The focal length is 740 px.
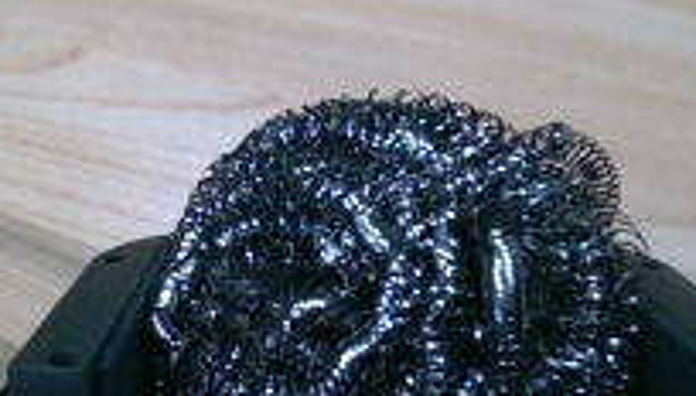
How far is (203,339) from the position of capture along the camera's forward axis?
8.4cm

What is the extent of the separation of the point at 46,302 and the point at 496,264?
0.435ft

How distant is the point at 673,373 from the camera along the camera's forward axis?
0.08 meters

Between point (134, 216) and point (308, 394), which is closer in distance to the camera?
point (308, 394)

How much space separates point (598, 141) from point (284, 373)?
12.0 cm

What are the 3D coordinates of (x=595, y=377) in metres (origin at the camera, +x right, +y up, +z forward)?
(0.026, -0.019, 0.079)

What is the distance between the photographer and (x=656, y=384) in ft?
0.27

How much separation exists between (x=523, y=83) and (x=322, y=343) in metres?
0.12

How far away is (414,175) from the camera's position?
0.276 feet

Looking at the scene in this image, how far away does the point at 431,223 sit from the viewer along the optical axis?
0.265ft

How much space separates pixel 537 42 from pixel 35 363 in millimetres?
157

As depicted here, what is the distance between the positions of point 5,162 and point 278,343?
0.15 meters

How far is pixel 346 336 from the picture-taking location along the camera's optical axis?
0.261ft

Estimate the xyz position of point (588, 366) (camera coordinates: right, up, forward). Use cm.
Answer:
(2.5, -1.8, 7.8)

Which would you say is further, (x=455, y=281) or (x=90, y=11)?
(x=90, y=11)

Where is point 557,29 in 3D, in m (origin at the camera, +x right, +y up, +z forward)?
(0.053, 0.042, 0.196)

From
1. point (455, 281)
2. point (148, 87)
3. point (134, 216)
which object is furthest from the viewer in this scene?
point (148, 87)

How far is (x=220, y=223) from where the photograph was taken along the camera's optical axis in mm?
89

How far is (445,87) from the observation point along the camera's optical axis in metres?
0.19

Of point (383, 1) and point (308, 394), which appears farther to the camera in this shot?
point (383, 1)

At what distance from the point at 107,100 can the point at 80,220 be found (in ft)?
0.12

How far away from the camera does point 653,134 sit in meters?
0.17

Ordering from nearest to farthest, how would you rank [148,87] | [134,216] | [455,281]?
[455,281] → [134,216] → [148,87]
